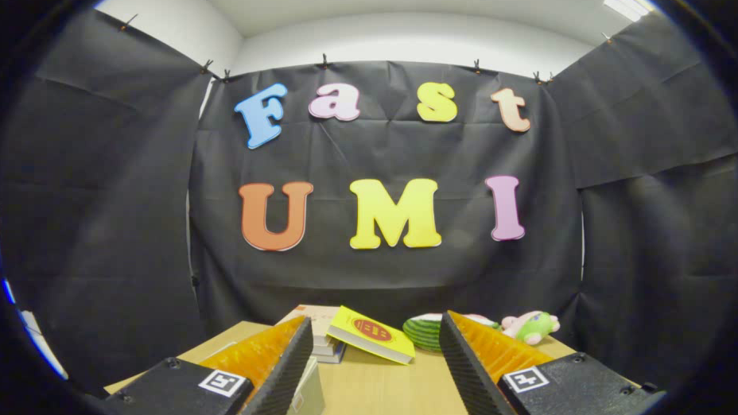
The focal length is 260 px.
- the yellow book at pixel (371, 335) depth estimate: 64 cm
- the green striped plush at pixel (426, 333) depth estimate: 67 cm
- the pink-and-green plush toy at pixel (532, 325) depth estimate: 56 cm
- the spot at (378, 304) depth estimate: 93 cm
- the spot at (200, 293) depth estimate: 95 cm
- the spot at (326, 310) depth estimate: 83 cm
